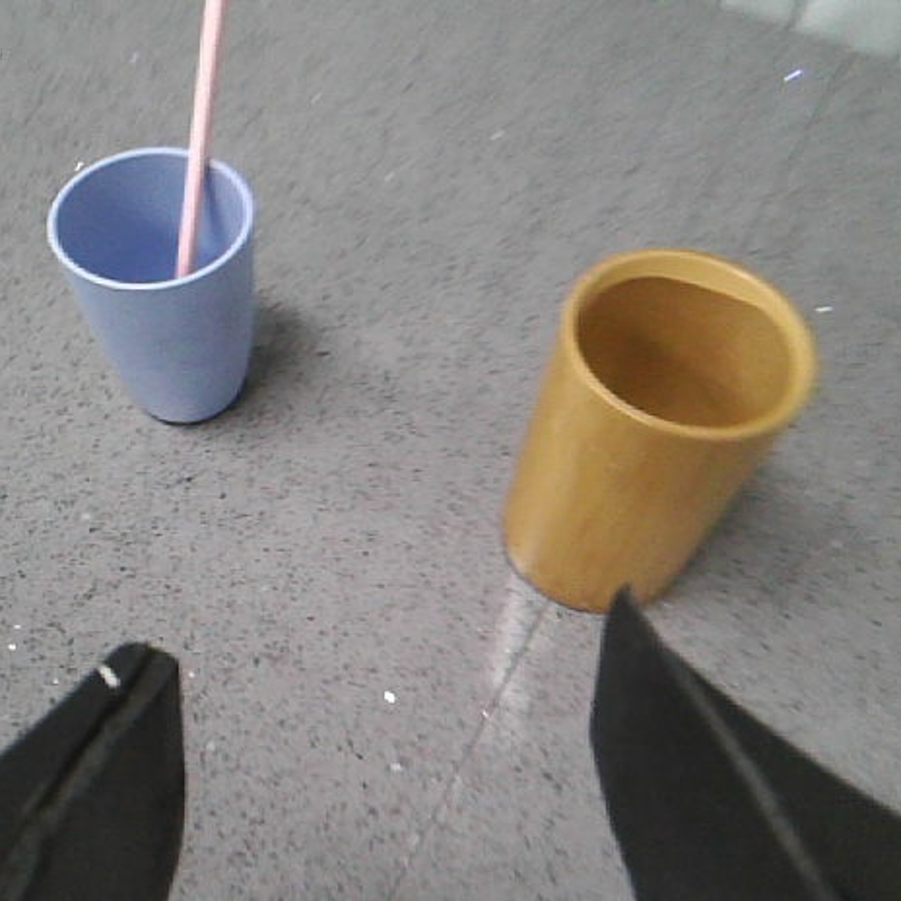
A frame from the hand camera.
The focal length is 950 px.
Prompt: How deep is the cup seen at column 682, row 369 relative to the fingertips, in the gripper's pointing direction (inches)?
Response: 10.0 in.

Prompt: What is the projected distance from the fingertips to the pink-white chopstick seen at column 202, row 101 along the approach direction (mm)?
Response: 298 mm.

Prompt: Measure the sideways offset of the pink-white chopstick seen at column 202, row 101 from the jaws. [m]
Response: 0.067 m left.

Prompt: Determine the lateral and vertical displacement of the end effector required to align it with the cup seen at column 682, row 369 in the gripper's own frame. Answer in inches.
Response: 4.6 in right, 1.2 in down.

